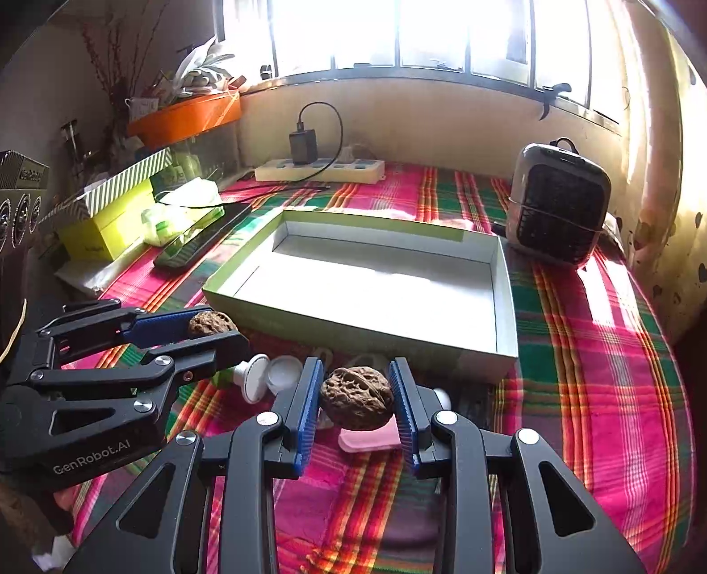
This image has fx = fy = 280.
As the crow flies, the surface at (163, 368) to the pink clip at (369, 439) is 0.10 m.
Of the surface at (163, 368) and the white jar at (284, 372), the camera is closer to the surface at (163, 368).
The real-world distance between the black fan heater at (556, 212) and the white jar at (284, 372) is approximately 0.30 m.
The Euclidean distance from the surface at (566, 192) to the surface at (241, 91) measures 0.66 m.
